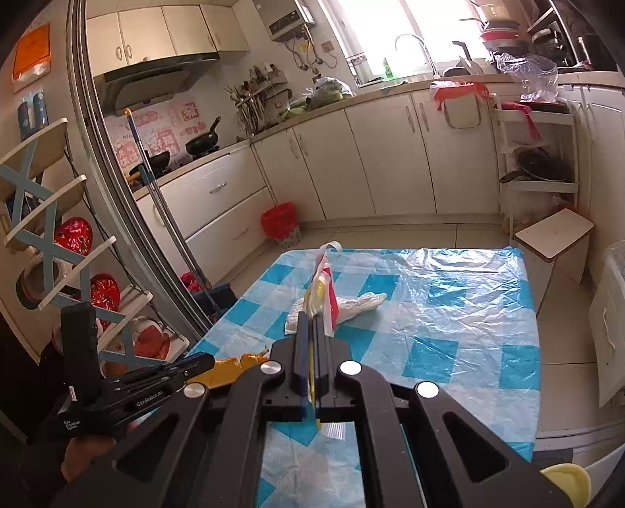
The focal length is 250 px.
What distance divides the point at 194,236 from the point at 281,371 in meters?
1.37

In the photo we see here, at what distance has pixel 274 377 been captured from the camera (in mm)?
73

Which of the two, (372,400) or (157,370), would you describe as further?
(157,370)

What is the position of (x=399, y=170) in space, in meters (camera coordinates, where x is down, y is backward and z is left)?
(-0.439, -1.177, -0.459)

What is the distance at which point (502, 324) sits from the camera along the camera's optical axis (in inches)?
8.59

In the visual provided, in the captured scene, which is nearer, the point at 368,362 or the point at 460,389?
the point at 460,389

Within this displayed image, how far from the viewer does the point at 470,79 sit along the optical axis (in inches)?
27.17

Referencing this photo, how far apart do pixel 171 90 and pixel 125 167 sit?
0.72m

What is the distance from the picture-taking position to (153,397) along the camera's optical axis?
0.13 m

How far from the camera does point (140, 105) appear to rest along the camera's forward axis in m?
1.26

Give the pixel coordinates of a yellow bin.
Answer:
[569, 481]

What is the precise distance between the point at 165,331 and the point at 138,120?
166.0 centimetres

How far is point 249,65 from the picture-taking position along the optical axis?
1644 mm

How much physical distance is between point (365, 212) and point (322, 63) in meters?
1.21

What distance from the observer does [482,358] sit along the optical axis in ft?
0.65

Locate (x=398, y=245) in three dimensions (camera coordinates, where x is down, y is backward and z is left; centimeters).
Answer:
(-4.4, -122.9, -45.0)

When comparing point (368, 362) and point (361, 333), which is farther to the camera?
point (361, 333)

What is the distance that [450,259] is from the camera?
351 mm
